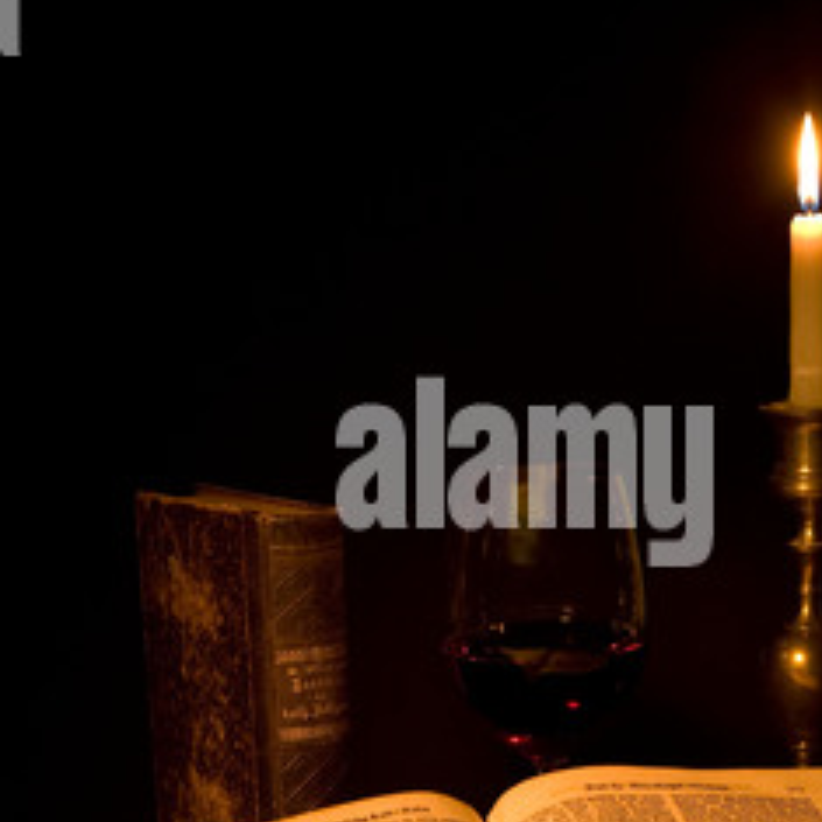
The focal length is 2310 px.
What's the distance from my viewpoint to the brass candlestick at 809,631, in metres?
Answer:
The camera sees the brass candlestick at 809,631 at a depth of 1.081 metres.
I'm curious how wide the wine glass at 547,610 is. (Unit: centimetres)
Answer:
The true width of the wine glass at 547,610 is 8.6 centimetres.
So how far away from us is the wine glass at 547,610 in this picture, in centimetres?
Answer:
Measured from the camera, the wine glass at 547,610 is 106.5 centimetres away.
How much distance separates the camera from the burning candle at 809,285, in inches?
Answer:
The camera is separated from the burning candle at 809,285 by 41.1 inches.
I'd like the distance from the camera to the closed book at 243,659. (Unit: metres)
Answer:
The estimated depth of the closed book at 243,659 from the camera is 1.030 metres.
